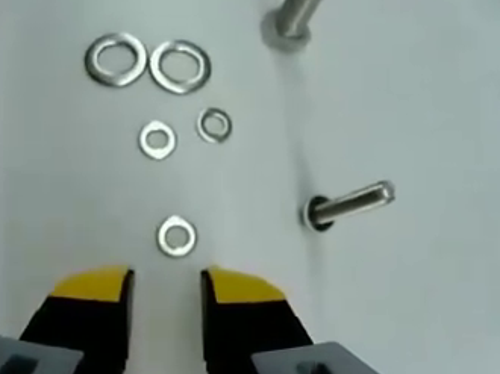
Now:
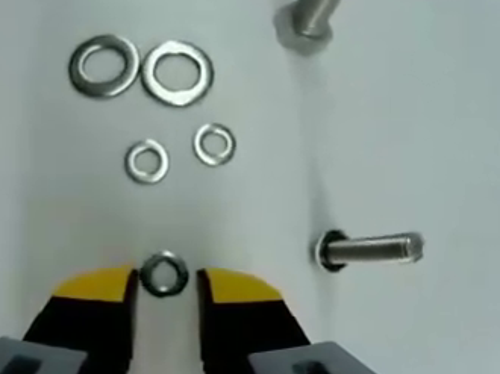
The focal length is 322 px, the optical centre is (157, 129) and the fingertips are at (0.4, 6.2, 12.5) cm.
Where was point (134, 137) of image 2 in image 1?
[144, 119]
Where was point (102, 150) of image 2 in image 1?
[116, 131]
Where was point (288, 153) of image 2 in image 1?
[276, 133]
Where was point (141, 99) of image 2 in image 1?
[149, 87]
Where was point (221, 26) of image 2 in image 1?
[214, 28]
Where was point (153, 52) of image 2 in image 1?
[158, 48]
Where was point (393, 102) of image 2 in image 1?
[366, 93]
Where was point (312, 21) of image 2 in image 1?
[294, 25]
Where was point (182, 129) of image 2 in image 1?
[185, 113]
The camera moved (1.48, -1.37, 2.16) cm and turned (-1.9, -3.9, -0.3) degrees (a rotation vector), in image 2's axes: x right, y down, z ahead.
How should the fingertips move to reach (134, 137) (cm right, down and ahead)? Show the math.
Same point in image 1: (144, 119)
Lens distortion: small
Without the rotation = (144, 119) rotated by (1.9, 3.9, 0.3) degrees = (166, 108)
Shift in x = 166 − 134 = 32 px
Pixels from centre = 166 − 157 = 9 px
Depth = (focal length × move right − pixels from centre × move ahead) / shift = (322 × 1.48 − 9 × 2.16) / 32 = (476.56 − 19.44) / 32 = 457.12 / 32 = 14.3 cm
Right of the camera = (x − centre x) × depth / focal length = (134 − 157) × 14.3 / 322 = -1.0 cm
Down from the camera = (y − centre y) × depth / focal length = (137 − 129) × 14.3 / 322 = 0.4 cm
From the fingertips = (right, down, depth) − fingertips = (-1.0, 0.4, 14.3) − (0.4, 6.2, 12.5) = (-1.4, -5.8, 1.8) cm
Would closing now pinch that exact spot? no
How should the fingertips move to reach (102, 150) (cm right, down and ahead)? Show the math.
Same point in image 1: (116, 131)
Lens distortion: small
Without the rotation = (116, 131) rotated by (1.9, 3.9, 0.3) degrees = (138, 120)
Shift in x = 138 − 102 = 36 px
Pixels from centre = 138 − 157 = -19 px
Depth = (focal length × move right − pixels from centre × move ahead) / shift = (322 × 1.48 − (-19) × 2.16) / 36 = (476.56 − (-41.04)) / 36 = 517.6 / 36 = 14.4 cm
Right of the camera = (x − centre x) × depth / focal length = (102 − 157) × 14.4 / 322 = -2.5 cm
Down from the camera = (y − centre y) × depth / focal length = (150 − 129) × 14.4 / 322 = 0.9 cm
From the fingertips = (right, down, depth) − fingertips = (-2.5, 0.9, 14.4) − (0.4, 6.2, 12.5) = (-2.9, -5.3, 1.9) cm
Would closing now pinch that exact spot? no
